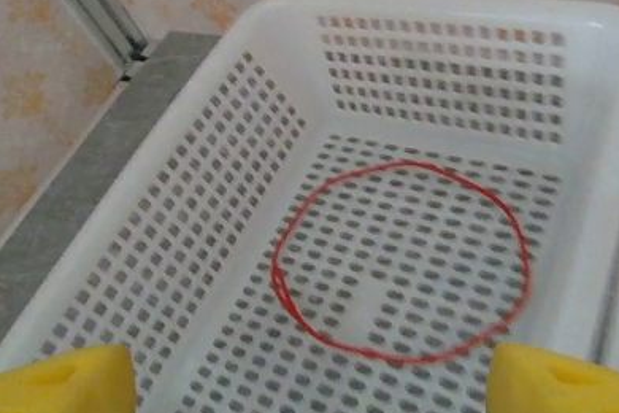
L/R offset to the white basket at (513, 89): 12.5 centimeters to the right
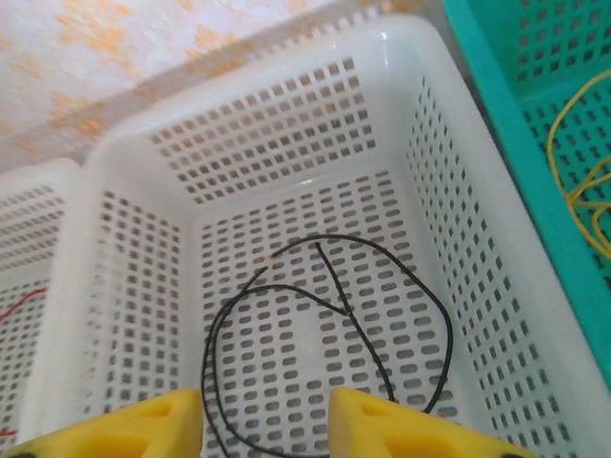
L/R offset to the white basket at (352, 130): 6.6 centimeters to the right
